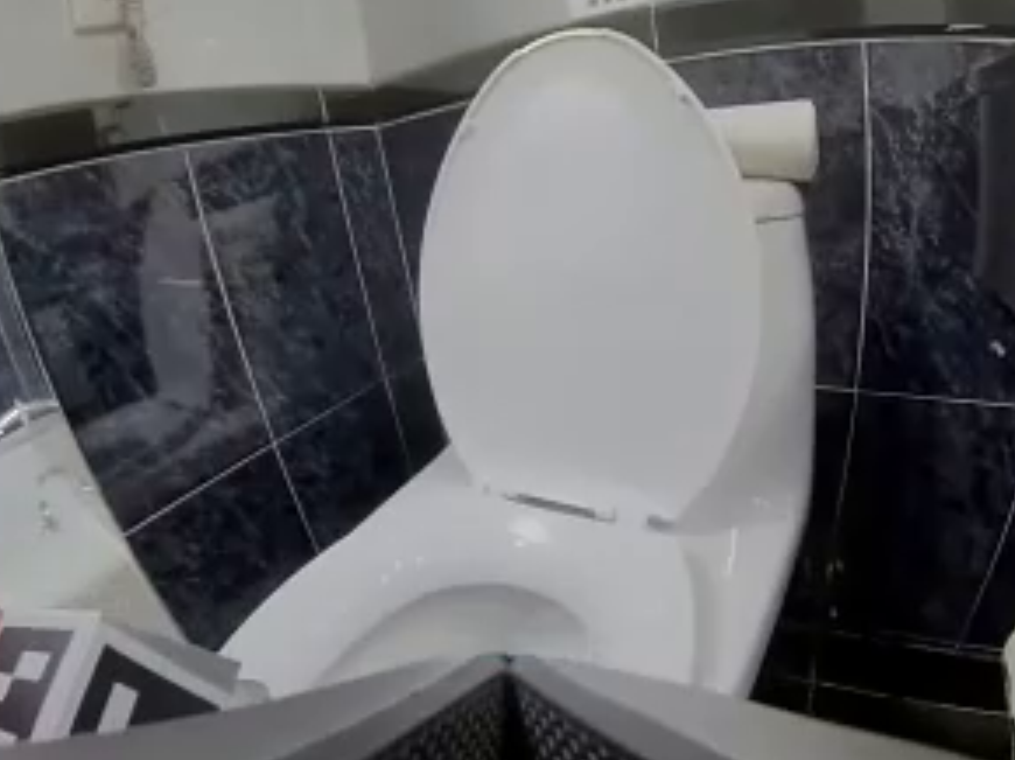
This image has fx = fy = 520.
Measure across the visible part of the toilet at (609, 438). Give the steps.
Real size ≈ 41.7 cm
Endpoints: (428, 357), (798, 523)
Size in pixels = √((798 - 428)² + (523 - 357)²) = 406 px
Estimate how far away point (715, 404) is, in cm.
41.2
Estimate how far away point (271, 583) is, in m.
0.698
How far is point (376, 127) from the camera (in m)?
0.785
